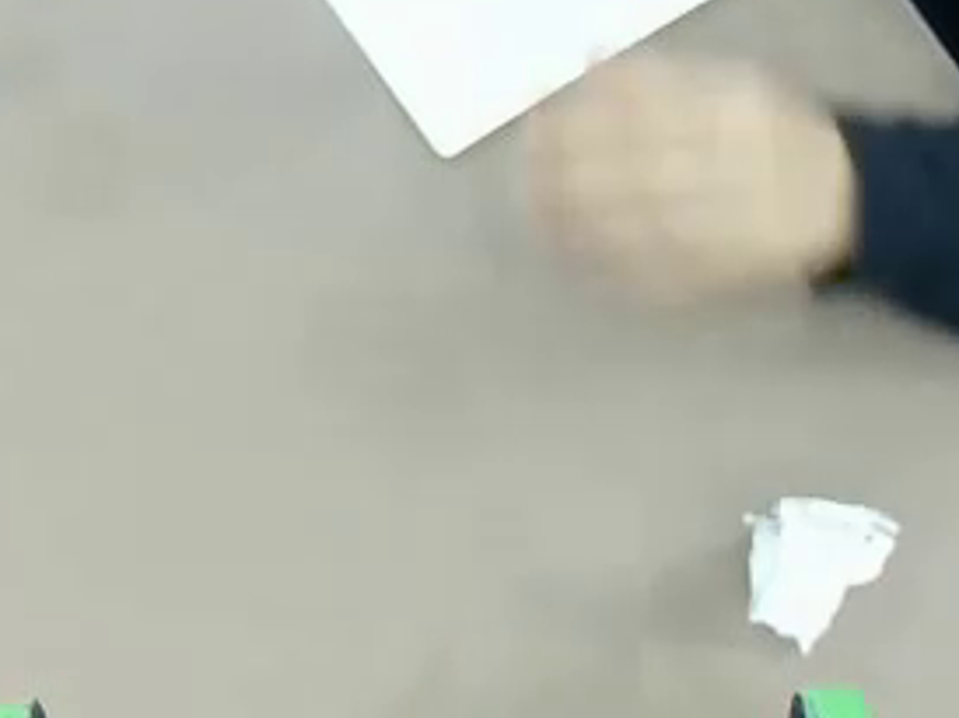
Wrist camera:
gripper aperture needed for the paper at column 820, row 551 in inches?
Answer: 2.6 in
How far is the paper at column 820, row 551 from where the picture was taken in inches?
Answer: 21.3 in
